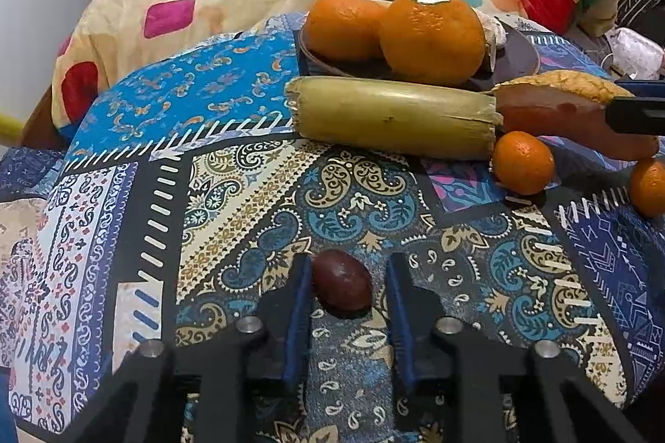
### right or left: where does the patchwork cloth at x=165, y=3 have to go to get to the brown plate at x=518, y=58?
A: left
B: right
B: right

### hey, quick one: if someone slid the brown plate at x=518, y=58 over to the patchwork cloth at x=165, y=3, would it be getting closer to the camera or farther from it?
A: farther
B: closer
A: farther

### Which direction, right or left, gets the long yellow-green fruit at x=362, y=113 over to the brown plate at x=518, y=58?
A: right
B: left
A: right

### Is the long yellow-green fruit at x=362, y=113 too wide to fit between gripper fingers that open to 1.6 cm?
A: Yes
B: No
A: Yes

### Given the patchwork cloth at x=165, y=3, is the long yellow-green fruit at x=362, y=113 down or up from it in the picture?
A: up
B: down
B: down

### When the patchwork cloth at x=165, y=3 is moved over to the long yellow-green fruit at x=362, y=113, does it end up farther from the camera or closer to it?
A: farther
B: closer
B: closer

